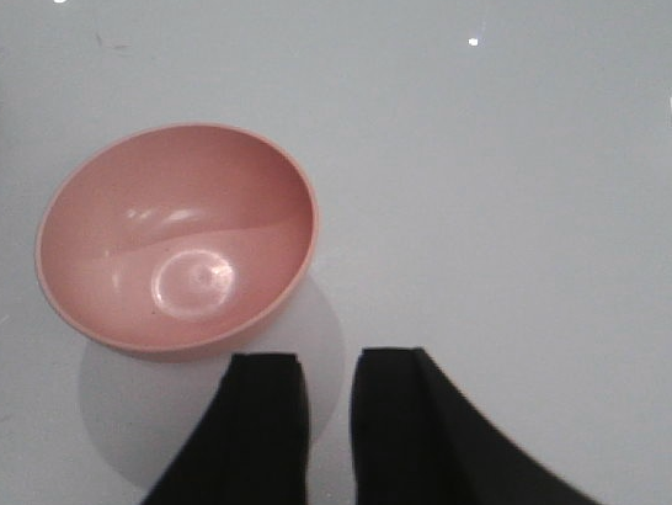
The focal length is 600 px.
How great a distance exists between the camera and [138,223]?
33.3 cm

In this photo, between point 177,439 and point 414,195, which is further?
point 414,195

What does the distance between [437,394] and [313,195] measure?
213mm

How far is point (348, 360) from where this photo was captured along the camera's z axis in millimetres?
315

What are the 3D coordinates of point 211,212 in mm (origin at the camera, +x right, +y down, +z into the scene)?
(-72, -23, 346)

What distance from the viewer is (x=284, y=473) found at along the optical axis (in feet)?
0.263

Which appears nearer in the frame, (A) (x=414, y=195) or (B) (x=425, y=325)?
(B) (x=425, y=325)

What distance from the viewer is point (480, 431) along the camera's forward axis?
0.087 meters

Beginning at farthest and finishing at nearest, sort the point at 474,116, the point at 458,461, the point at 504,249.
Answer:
the point at 474,116, the point at 504,249, the point at 458,461

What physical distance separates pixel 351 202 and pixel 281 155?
0.237ft

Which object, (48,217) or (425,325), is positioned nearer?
(48,217)

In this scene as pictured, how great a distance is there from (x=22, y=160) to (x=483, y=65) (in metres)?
0.325

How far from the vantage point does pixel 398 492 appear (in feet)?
0.272

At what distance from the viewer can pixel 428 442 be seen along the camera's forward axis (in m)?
0.091

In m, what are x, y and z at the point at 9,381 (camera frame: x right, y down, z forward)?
(-0.167, 0.065, 0.308)

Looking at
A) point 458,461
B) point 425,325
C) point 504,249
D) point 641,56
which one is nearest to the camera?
point 458,461

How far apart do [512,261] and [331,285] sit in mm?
104

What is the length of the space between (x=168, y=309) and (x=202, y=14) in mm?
272

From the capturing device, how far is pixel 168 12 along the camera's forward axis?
1.572 ft

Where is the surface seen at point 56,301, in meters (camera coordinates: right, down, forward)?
(-0.125, 0.022, 0.269)

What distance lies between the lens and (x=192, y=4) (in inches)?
19.12

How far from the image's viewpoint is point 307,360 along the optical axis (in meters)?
0.315
